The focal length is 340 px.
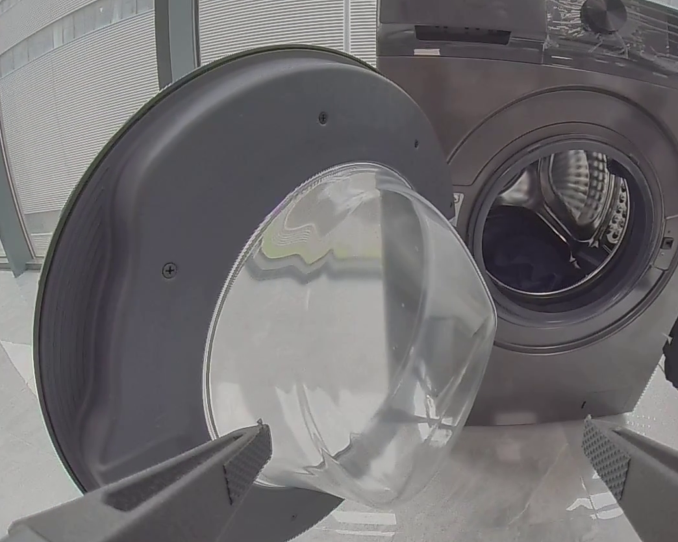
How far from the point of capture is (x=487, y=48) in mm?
338

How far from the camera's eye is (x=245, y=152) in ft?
0.568

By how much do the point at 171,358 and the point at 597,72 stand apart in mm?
529

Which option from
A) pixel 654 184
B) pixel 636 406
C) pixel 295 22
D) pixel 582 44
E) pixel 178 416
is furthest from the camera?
pixel 295 22

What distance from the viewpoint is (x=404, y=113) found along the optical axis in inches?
10.66

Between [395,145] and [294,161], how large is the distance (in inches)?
4.46

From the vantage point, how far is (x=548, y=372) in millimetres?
559

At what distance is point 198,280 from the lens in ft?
0.571

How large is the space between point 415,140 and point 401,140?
0.085ft

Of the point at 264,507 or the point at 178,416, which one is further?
the point at 264,507

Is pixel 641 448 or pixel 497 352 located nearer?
pixel 641 448

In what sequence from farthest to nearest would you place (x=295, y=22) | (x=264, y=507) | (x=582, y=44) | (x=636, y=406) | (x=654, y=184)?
(x=295, y=22) > (x=636, y=406) > (x=654, y=184) > (x=582, y=44) > (x=264, y=507)

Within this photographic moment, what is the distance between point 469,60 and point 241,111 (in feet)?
1.090

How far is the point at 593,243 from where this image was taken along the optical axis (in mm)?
686

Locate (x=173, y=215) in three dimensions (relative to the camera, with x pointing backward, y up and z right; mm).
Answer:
(-155, 25, -78)

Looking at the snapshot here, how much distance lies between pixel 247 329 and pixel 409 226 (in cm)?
15.3

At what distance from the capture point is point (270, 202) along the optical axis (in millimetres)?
196

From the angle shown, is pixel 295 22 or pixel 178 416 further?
pixel 295 22

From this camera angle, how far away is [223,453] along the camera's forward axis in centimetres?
8.5

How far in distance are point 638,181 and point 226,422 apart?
575 mm

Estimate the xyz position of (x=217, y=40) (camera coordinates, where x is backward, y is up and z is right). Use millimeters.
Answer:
(-1128, 856, -499)

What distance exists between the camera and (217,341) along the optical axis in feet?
0.631

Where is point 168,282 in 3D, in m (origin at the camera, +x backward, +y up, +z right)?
(-0.161, -0.006, -0.083)
